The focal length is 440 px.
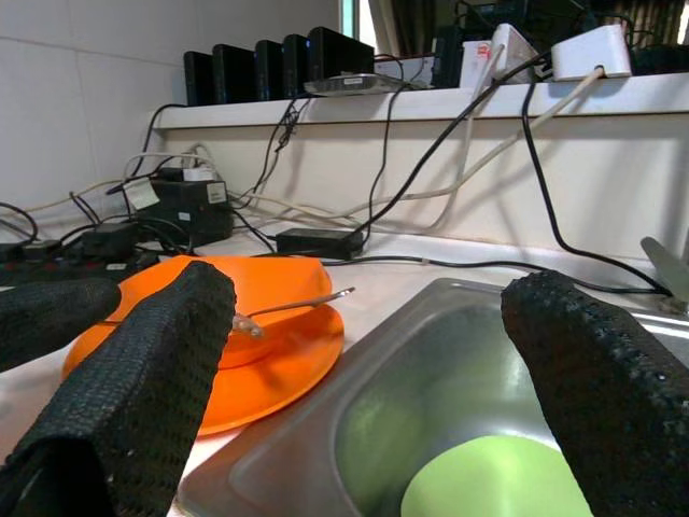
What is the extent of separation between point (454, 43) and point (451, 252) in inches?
11.46

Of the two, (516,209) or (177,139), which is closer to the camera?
(516,209)

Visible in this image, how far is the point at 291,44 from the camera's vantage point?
2.423 ft

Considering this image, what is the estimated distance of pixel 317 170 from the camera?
72.6 centimetres

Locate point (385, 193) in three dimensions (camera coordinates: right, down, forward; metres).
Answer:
(0.066, -0.090, 0.660)

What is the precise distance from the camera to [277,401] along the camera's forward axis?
297 millimetres

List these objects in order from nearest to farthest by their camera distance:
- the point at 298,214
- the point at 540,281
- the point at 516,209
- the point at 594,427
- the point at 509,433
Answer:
the point at 594,427, the point at 540,281, the point at 509,433, the point at 516,209, the point at 298,214

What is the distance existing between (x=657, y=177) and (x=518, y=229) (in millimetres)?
160

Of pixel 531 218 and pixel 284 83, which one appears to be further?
pixel 284 83

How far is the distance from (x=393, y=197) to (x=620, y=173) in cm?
27.2

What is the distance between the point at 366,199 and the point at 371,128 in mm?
108

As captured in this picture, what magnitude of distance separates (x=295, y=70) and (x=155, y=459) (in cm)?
76.4

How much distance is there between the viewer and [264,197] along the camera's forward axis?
0.755 m

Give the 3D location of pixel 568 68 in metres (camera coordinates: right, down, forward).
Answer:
(0.241, -0.195, 0.455)

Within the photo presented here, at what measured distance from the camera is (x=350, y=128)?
675 millimetres

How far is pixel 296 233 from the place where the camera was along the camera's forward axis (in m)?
0.695

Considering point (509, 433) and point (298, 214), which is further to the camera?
point (298, 214)

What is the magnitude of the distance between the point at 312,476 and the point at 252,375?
11.2 centimetres

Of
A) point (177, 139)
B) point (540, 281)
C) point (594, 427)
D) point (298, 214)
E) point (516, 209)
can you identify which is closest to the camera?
point (594, 427)

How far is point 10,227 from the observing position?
697 mm

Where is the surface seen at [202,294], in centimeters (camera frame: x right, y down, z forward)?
(-2.8, 0.8, 8.6)

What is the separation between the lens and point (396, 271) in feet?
1.960

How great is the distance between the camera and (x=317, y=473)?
25.0 centimetres
